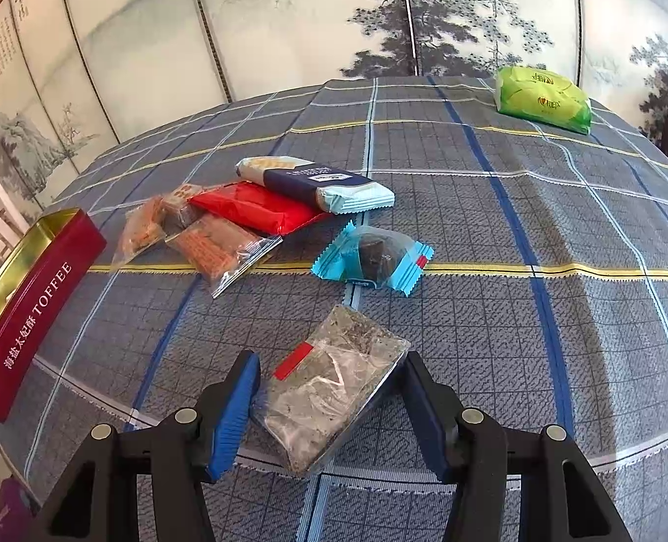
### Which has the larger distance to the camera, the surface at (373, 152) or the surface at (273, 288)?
surface at (373, 152)

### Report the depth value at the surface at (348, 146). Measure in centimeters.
28.5

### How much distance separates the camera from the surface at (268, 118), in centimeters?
41.5

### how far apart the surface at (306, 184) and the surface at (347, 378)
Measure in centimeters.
12.2

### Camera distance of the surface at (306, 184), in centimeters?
18.0

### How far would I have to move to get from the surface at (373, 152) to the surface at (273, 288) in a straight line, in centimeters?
17.0

